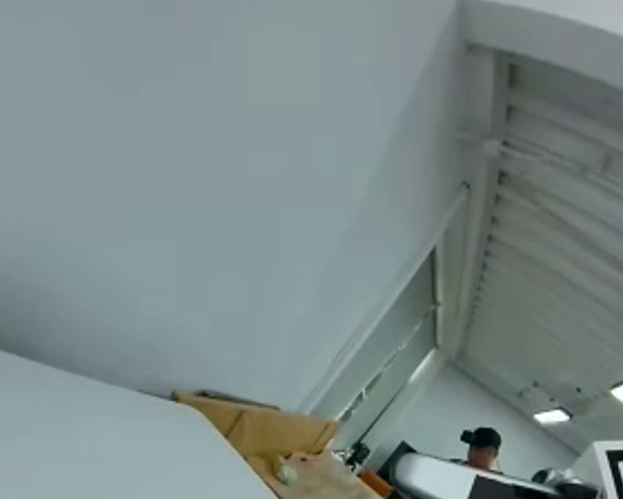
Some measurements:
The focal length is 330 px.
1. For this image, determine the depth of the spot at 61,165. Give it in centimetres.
49.3 cm
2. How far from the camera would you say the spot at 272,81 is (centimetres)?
75.8 cm
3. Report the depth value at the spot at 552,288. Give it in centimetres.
243.4 cm
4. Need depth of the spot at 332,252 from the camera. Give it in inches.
49.1 in
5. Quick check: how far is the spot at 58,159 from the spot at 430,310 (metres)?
3.686 m
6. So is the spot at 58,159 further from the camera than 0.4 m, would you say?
yes
